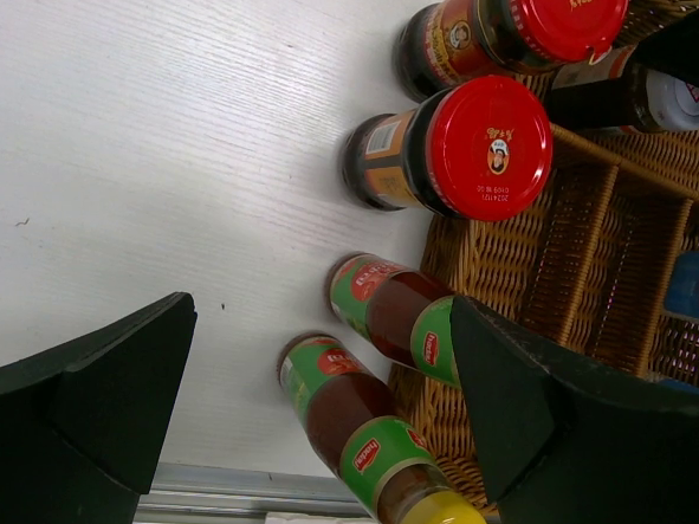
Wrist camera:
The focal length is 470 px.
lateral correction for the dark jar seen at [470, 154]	right
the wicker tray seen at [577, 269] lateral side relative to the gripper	right
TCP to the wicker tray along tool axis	12.5 centimeters
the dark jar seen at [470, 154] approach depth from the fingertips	8.3 centimeters
